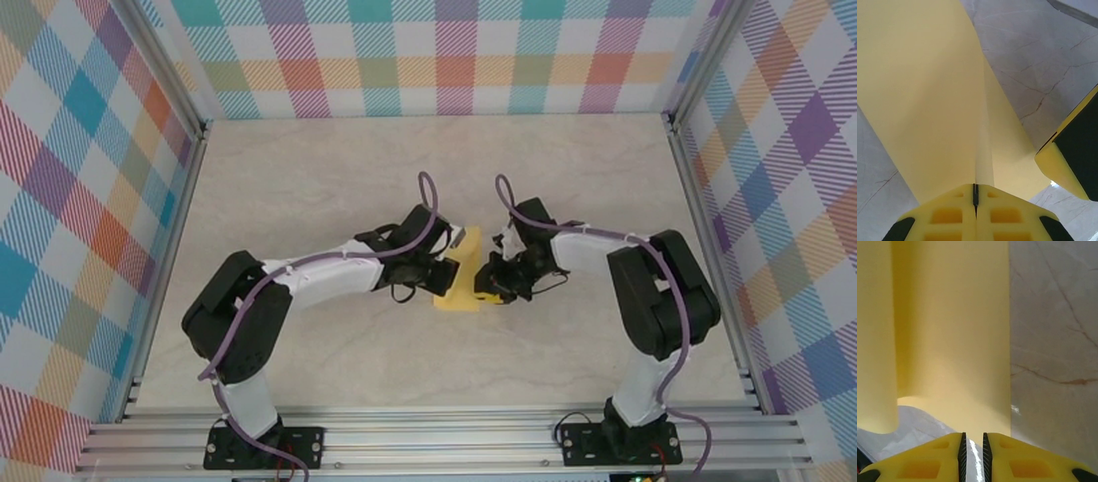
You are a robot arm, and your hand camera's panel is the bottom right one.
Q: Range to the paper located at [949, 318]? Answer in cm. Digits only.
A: 9.1
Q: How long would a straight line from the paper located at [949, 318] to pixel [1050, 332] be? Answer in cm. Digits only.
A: 4.0
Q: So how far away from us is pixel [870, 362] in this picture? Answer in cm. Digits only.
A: 9.8
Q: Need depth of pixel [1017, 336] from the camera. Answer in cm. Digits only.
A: 7.5
